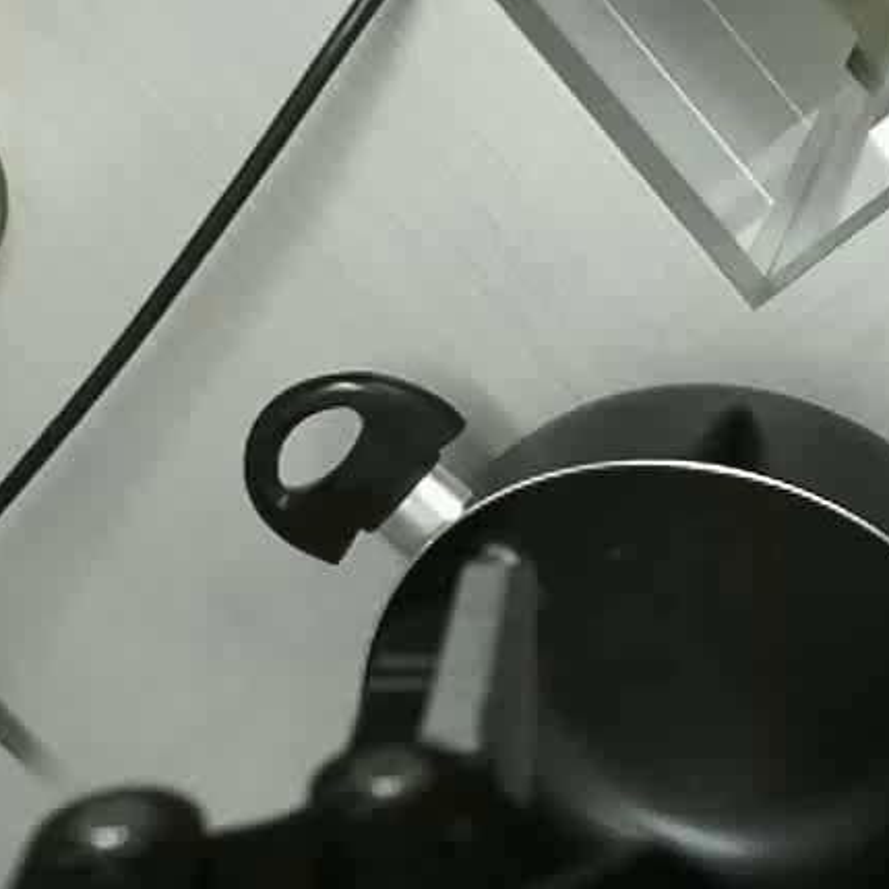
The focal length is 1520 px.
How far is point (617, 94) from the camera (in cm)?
57.6
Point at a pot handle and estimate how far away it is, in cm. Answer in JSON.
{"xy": [317, 513], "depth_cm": 51.8}
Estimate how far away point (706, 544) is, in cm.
60.9
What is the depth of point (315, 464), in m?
0.651
